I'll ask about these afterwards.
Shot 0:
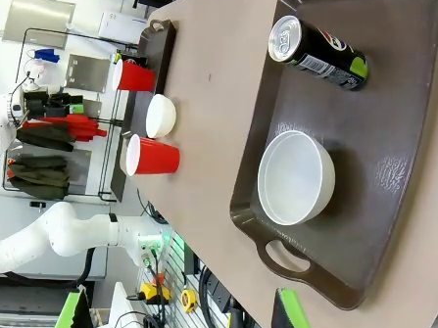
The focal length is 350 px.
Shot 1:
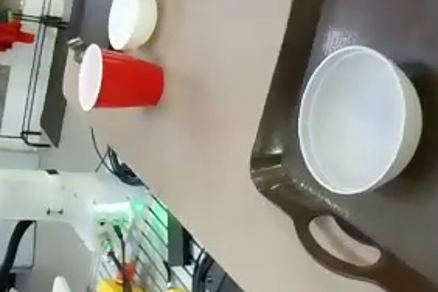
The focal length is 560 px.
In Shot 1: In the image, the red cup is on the left.
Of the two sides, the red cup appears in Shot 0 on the left.
